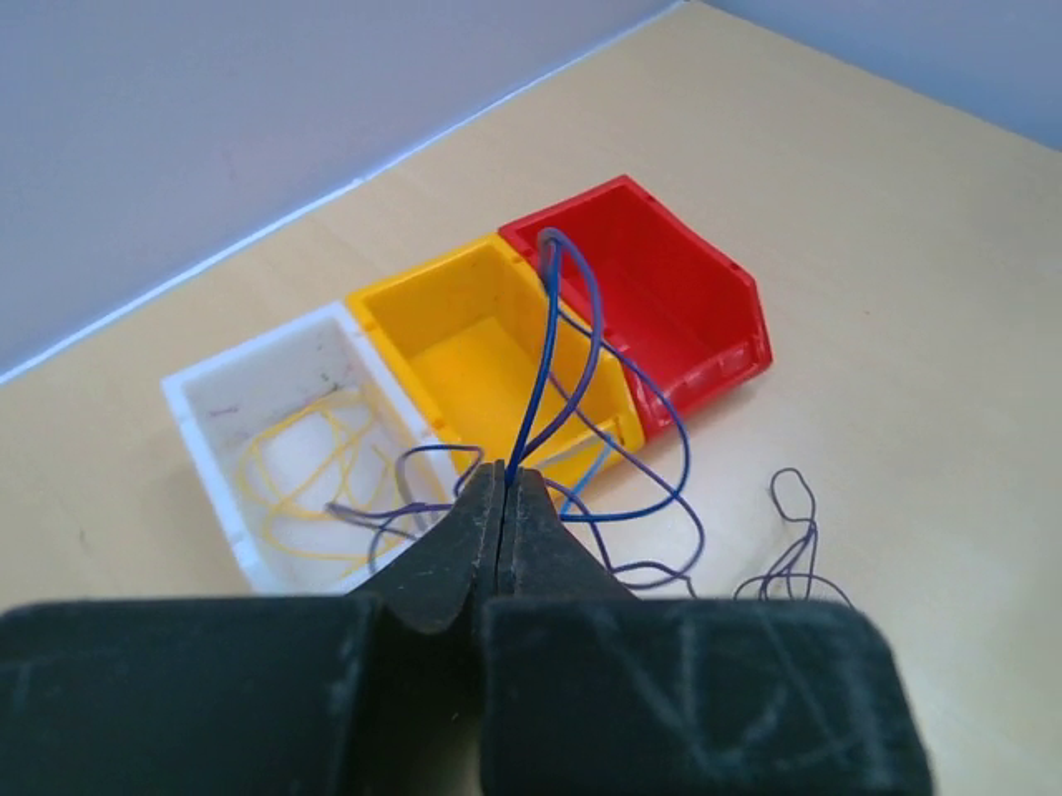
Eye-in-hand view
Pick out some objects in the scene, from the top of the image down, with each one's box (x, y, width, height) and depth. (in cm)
red plastic bin: [499, 176, 273, 263]; 51.3 cm
yellow plastic bin: [345, 234, 299, 252]; 50.8 cm
white plastic bin: [163, 302, 293, 292]; 45.5 cm
dark thin cable: [325, 444, 160, 131]; 41.7 cm
dark thin cable: [733, 468, 120, 139]; 40.8 cm

